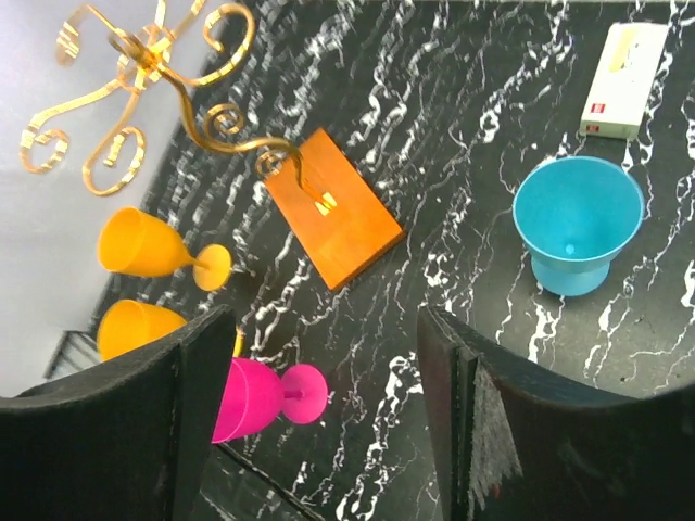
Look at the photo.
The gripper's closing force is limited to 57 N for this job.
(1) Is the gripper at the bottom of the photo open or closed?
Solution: It is open.
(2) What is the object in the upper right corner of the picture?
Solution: A small whitish box
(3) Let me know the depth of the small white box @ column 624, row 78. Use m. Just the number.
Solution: 0.436
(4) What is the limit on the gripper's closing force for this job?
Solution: The closing force is limited to 57 N.
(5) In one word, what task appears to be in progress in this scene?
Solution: Hanging
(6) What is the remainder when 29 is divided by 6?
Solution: The remainder is 5.
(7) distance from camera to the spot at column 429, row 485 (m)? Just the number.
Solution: 0.462
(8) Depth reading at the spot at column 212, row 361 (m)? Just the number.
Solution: 0.121
